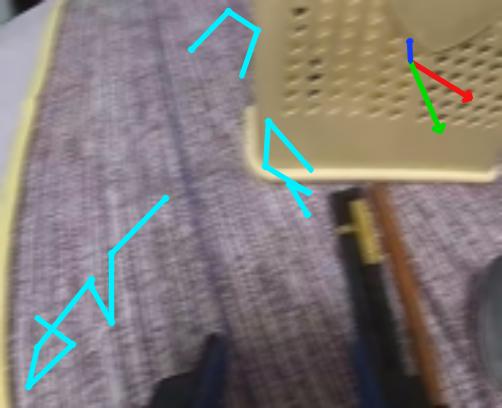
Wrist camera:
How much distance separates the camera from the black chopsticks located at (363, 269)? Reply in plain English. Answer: Around 14.9 centimeters.
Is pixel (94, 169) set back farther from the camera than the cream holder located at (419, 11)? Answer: yes
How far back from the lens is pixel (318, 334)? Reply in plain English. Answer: 13.4 centimeters, roughly.
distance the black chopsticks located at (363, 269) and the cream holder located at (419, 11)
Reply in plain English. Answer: Straight line: 9.8 centimeters.
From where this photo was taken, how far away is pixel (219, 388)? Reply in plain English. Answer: I'd say 10.2 centimeters.
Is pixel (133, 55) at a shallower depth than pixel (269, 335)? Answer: no
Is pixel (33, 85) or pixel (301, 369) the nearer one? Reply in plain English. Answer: Should be pixel (301, 369).
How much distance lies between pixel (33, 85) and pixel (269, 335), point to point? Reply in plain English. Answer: The distance is about 24.2 centimeters.
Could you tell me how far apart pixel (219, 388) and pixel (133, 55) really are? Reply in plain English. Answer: Looks like 24.7 centimeters.
